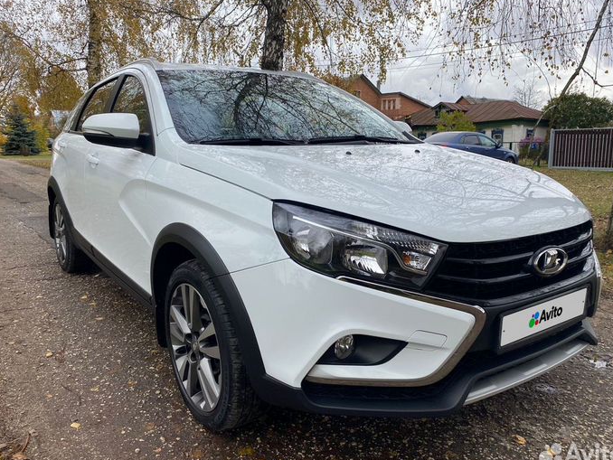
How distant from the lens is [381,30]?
9228 millimetres

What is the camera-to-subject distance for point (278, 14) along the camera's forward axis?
23.2ft

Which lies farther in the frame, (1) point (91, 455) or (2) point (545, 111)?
(2) point (545, 111)

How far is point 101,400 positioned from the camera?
253cm

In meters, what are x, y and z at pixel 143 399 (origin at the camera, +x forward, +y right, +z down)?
(2.55, -0.85, 0.88)

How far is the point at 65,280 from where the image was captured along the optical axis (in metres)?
4.50

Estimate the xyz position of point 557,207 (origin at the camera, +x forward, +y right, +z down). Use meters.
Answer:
(2.17, 1.11, -0.10)

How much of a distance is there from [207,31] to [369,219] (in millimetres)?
8972

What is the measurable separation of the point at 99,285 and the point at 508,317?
11.8 ft

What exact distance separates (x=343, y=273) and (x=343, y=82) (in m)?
8.99

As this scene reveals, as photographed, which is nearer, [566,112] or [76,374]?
[76,374]

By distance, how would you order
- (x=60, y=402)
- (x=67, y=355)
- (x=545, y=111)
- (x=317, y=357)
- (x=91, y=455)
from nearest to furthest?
(x=317, y=357) → (x=91, y=455) → (x=60, y=402) → (x=67, y=355) → (x=545, y=111)

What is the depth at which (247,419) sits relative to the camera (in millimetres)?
2084

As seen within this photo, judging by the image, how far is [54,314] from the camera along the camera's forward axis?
12.0ft

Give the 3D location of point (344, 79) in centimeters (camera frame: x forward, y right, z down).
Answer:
(1007, 77, -307)

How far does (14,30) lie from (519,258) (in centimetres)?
1668

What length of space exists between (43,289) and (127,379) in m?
1.99

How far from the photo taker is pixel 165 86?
289 cm

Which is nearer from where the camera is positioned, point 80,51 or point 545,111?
point 545,111

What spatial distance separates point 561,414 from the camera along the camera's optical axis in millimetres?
2456

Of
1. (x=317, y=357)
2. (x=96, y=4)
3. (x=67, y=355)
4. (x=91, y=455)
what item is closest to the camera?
(x=317, y=357)

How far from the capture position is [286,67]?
966 cm

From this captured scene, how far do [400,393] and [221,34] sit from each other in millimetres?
9041
